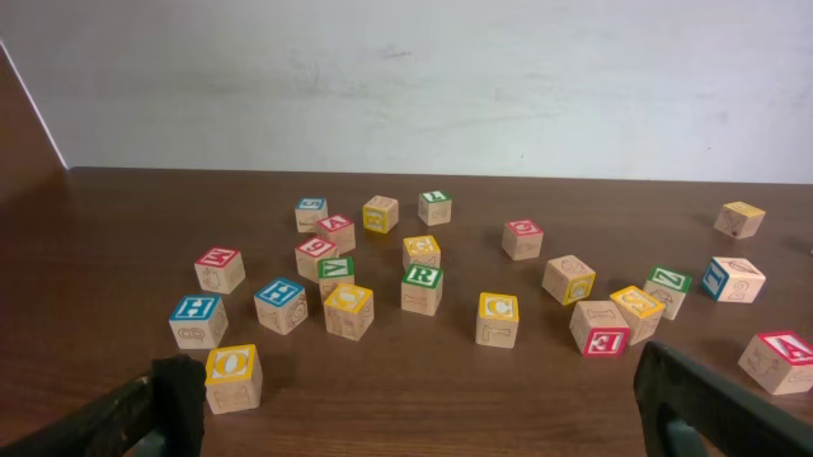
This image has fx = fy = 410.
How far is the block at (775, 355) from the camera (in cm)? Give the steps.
True size ≈ 4.2 cm
Edge pixels: (775, 333), (775, 394)
Size in pixels = 394 − 333 = 61 px
Distance from the camera = focal length × true size / size in pixels = 410 × 4.2 / 61 = 28.2 cm
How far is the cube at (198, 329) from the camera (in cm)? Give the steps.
True size ≈ 4.0 cm
Edge pixels: (198, 296), (198, 348)
Size in pixels = 348 − 296 = 52 px
Distance from the camera = focal length × true size / size in pixels = 410 × 4.0 / 52 = 31.5 cm
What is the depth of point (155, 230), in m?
0.479
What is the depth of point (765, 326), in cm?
35.0
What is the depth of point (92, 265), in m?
0.415
